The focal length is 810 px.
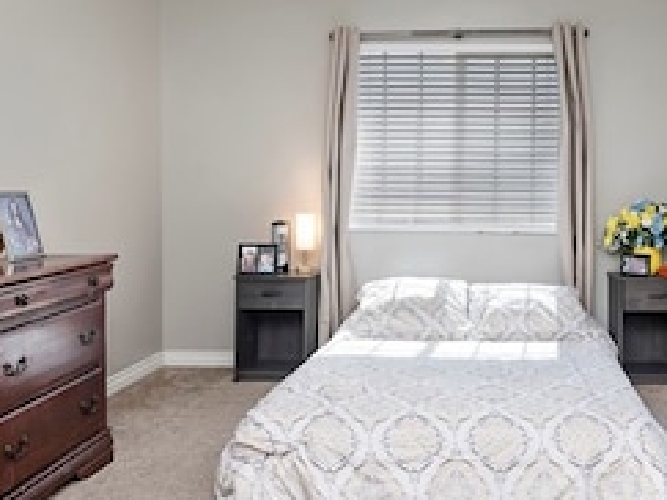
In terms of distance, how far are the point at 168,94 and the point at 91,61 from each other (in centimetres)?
95

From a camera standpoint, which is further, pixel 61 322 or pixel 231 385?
pixel 231 385

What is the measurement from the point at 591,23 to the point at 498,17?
1.97 ft

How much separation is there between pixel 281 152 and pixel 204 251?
84cm

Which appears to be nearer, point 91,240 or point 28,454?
point 28,454

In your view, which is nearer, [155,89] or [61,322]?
[61,322]

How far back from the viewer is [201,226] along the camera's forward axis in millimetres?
5507

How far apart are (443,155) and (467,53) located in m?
0.68

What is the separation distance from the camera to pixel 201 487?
3.41 meters

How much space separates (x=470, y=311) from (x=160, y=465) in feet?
5.80

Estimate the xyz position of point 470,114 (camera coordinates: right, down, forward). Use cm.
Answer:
(91, -90, 514)

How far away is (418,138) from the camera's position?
5227 mm

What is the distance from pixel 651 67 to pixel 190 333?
347cm

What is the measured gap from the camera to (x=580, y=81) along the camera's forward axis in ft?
16.0

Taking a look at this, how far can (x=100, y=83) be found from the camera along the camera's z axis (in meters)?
4.63

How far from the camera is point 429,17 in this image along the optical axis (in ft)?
16.7

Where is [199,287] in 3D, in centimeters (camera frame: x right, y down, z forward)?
(-87, 22, 554)

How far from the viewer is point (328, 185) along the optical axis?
16.9 ft

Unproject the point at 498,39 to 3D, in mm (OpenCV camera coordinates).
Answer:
(1075, -1368, 5036)

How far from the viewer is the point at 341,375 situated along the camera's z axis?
349 centimetres

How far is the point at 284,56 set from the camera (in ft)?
17.3
